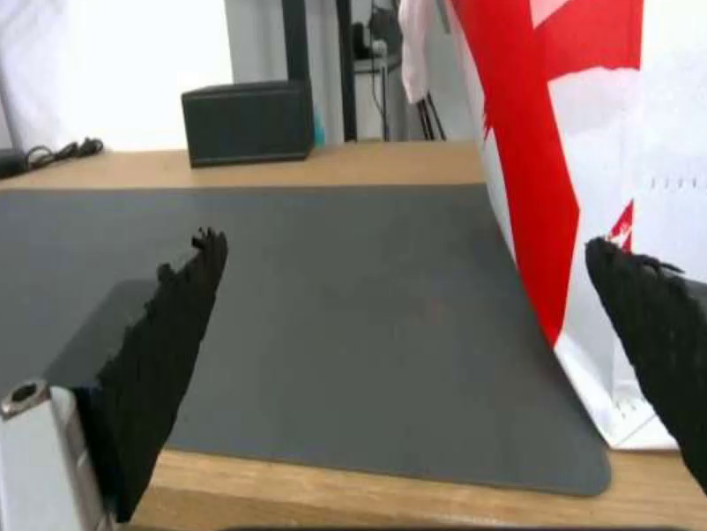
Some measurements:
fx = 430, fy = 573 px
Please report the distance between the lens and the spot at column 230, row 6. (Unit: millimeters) From the viewpoint of this photo, the spot at column 230, row 6 is 842 millimeters away.
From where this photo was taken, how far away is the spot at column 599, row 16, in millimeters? The spot at column 599, row 16 appears at a camera distance of 178 millimeters.
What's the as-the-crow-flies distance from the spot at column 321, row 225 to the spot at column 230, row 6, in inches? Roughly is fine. As the crow flies, the spot at column 321, row 225 to the spot at column 230, row 6 is 21 inches.
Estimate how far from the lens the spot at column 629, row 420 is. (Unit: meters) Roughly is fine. Looking through the camera, the spot at column 629, row 420 is about 0.21 meters away.
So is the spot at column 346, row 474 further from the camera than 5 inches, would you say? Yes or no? yes
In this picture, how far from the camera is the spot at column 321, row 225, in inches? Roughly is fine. The distance from the camera to the spot at column 321, row 225 is 19 inches.
